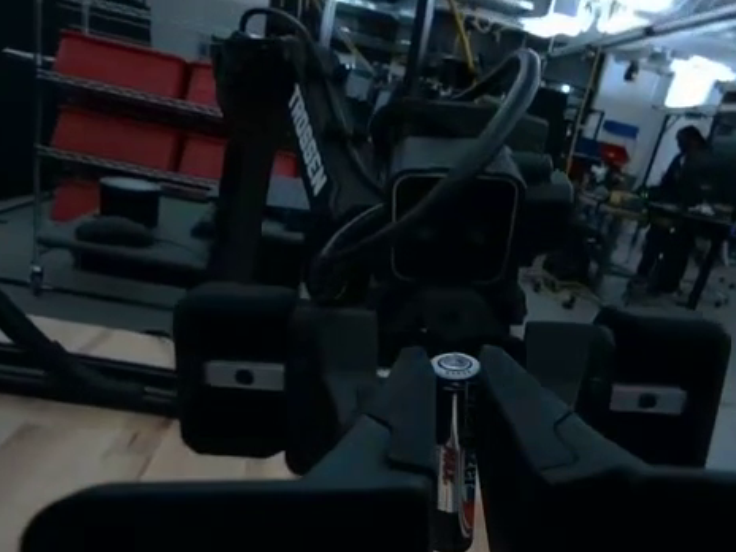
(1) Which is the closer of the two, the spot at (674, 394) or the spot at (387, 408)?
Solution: The spot at (387, 408).
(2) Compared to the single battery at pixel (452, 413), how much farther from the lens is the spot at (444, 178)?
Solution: 8.7 centimeters.
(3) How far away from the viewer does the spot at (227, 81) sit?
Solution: 43.7 centimeters.
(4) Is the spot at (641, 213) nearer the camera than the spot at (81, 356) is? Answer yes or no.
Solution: No.
